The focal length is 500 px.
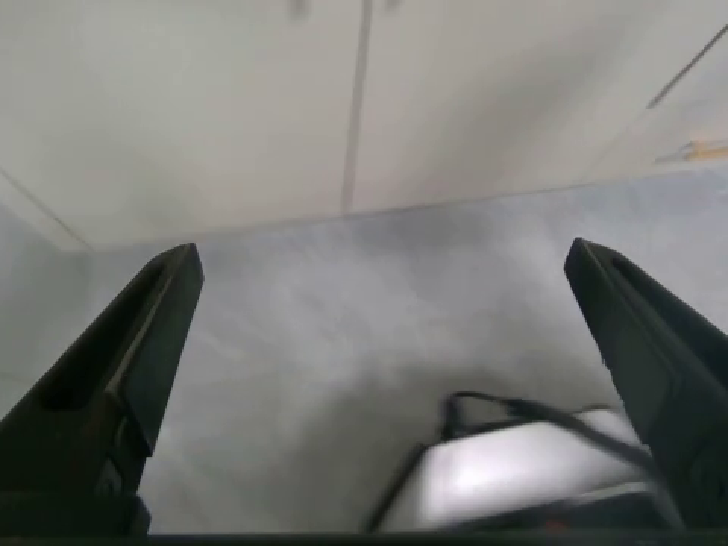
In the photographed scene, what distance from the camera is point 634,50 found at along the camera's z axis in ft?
1.84

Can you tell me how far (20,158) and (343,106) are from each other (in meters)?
0.36

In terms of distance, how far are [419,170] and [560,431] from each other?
0.40m

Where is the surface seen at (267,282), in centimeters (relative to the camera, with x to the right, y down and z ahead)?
(-17.6, 1.9, 88.6)

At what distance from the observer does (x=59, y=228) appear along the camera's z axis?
2.202ft

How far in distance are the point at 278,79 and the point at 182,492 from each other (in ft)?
2.07

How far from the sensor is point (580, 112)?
664 mm

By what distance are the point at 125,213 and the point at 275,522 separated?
51.5 centimetres

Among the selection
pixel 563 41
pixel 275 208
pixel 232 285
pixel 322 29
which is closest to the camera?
pixel 322 29

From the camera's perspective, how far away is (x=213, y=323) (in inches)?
33.53

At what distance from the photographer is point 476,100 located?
1.944 ft

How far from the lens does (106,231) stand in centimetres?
70.6

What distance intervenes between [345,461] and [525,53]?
0.63 m

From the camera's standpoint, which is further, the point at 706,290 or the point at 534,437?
the point at 706,290

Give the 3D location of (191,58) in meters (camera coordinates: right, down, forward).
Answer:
(-0.157, -0.195, 0.442)

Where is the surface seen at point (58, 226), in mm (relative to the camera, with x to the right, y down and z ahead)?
(-425, -64, 666)

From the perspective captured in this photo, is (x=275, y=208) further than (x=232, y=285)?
No

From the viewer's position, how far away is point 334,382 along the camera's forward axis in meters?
0.83

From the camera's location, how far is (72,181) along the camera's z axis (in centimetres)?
57.8

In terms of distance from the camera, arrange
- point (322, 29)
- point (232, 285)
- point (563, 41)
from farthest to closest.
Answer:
point (232, 285) > point (563, 41) > point (322, 29)

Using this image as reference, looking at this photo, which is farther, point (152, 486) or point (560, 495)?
point (152, 486)

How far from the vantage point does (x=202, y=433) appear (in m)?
0.79

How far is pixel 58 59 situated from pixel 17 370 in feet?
1.30
